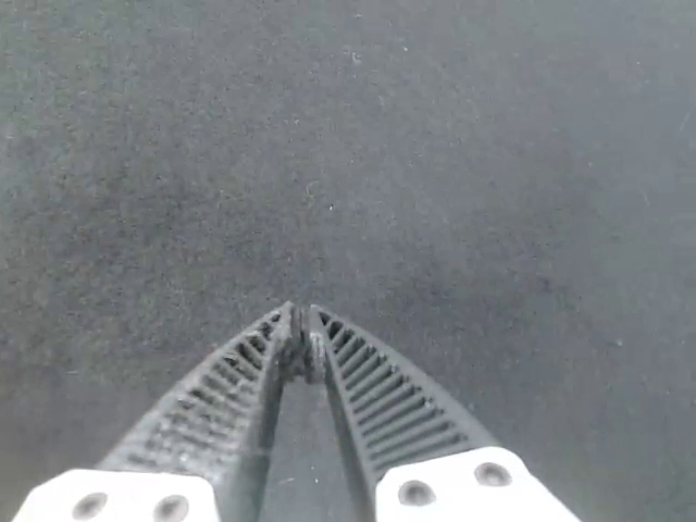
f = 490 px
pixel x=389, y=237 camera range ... 8.5 inches
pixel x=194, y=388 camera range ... 3.8 inches
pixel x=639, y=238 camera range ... 9.0 inches
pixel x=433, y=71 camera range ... 9.9 inches
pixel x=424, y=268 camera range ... 8.4 inches
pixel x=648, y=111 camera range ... 10.1 inches
